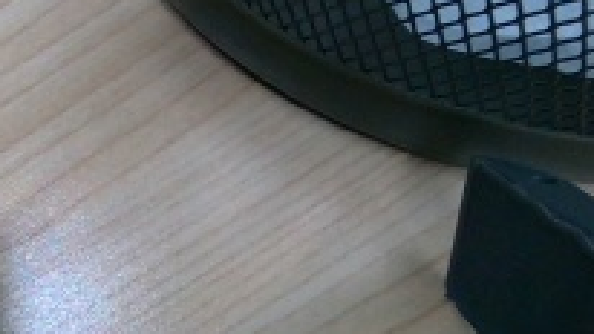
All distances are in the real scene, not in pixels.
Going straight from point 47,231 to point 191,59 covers 2 inches.
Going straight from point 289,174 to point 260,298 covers 1 inch.
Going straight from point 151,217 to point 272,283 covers 1 inch.
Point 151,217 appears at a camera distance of 5 inches.
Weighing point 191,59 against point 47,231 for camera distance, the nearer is point 47,231.
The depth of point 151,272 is 5 inches.
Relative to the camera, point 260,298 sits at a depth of 5 inches.
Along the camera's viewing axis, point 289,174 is 5 inches out.
